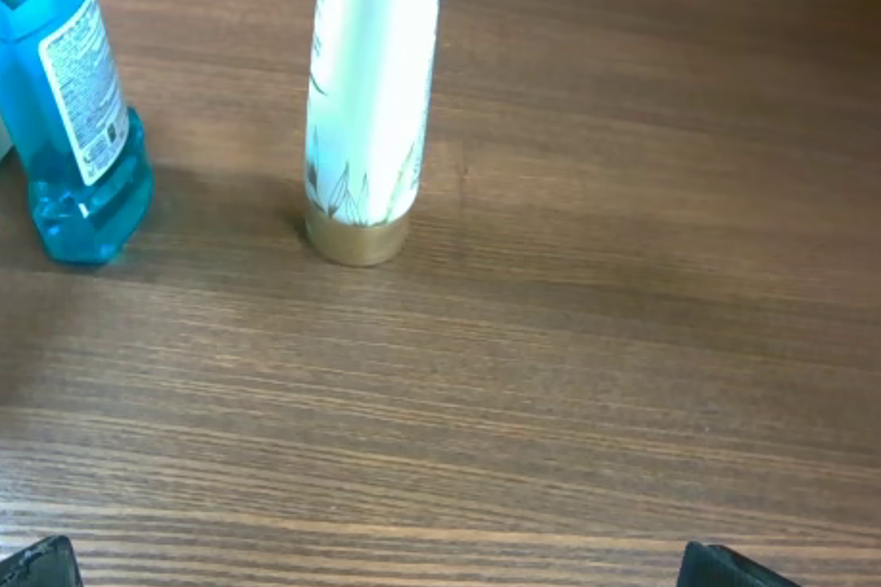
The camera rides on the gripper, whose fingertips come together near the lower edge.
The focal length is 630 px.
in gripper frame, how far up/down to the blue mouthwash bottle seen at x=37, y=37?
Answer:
0.078 m up
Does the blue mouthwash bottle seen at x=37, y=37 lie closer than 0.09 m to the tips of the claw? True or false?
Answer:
False
